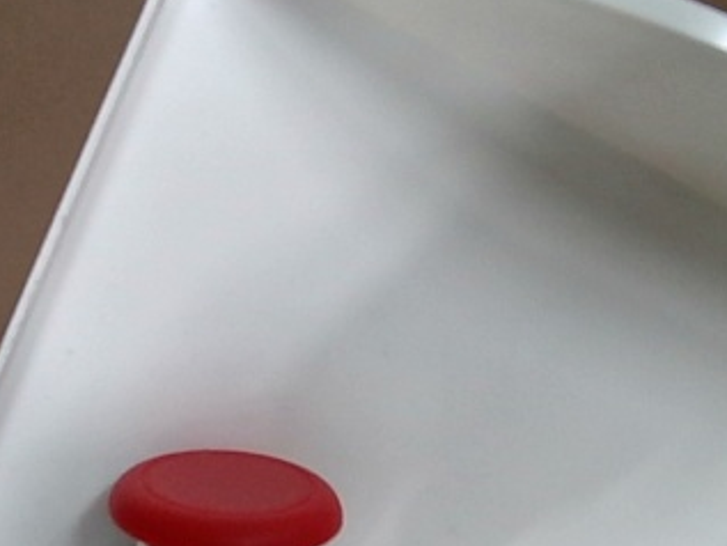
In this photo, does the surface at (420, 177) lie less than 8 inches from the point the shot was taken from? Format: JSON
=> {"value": true}
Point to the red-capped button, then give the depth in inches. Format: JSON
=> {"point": [228, 505], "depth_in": 5.2}
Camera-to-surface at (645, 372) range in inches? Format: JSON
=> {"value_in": 6.8}
